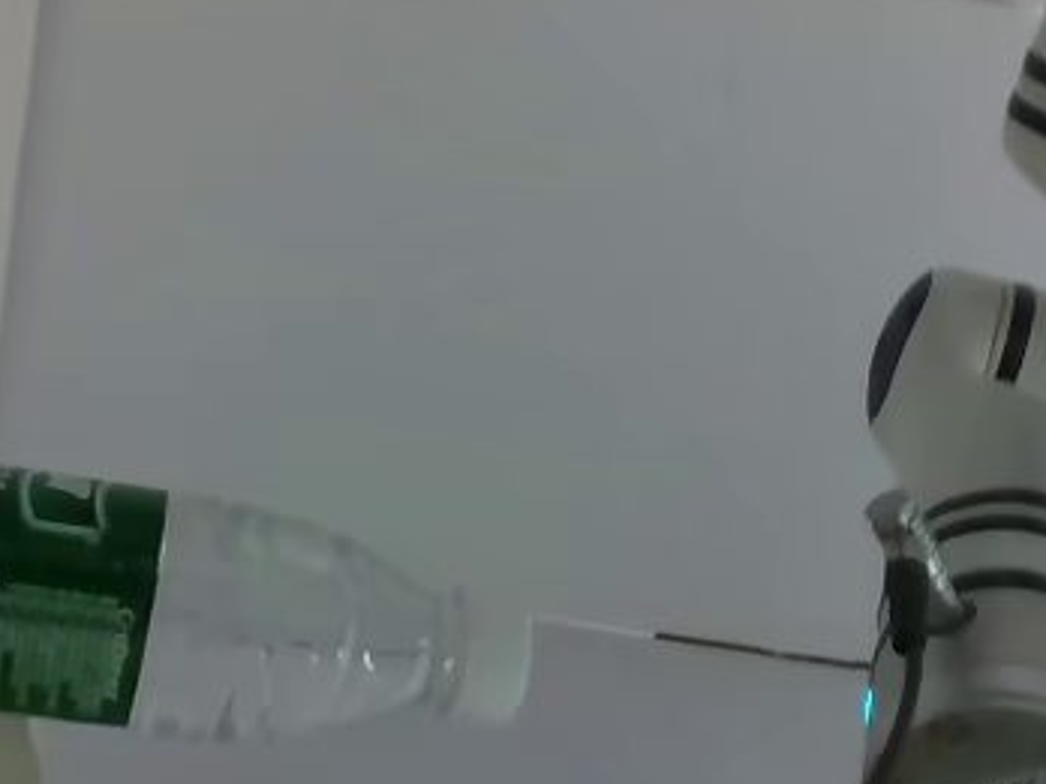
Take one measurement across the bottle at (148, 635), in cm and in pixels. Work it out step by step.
Actual size ≈ 5.7 cm
Edge pixels: (134, 729), (170, 494)
Size in pixels = √((170 - 134)² + (729 - 494)²) = 238 px
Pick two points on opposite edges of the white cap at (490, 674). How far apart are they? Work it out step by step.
Actual size ≈ 2.9 cm
Edge pixels: (485, 723), (499, 609)
Size in pixels = √((499 - 485)² + (723 - 609)²) = 115 px
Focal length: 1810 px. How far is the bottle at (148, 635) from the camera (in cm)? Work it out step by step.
Depth = focal length · actual size / size in pixels = 1810 · 5.7 / 238 = 43.3 cm
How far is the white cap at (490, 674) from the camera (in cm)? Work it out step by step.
Depth = focal length · actual size / size in pixels = 1810 · 2.9 / 115 = 45.6 cm
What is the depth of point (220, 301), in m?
0.922
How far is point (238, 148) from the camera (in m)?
0.880
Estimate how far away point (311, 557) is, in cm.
45.0
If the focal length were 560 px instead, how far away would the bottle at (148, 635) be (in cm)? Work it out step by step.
Depth = focal length · actual size / size in pixels = 560 · 5.7 / 238 = 13.4 cm
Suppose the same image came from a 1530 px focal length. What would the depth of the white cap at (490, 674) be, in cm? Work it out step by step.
Depth = focal length · actual size / size in pixels = 1530 · 2.9 / 115 = 38.6 cm
